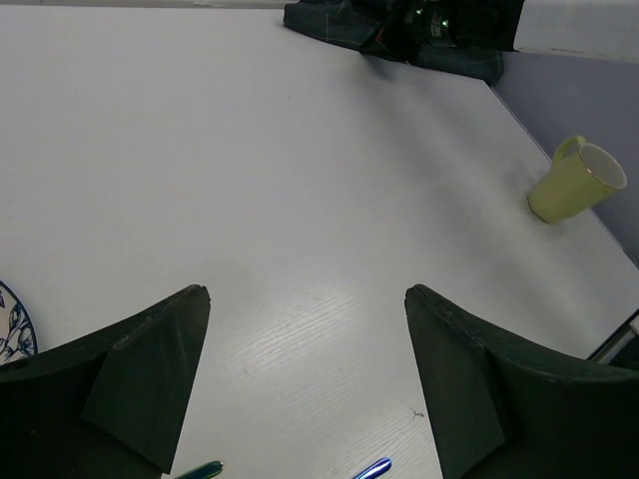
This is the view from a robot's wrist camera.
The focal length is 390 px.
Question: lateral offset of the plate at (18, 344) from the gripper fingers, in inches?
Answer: Left: 8.8in

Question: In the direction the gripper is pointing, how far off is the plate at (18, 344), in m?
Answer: About 0.045m

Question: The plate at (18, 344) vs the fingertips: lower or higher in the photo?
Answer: Lower

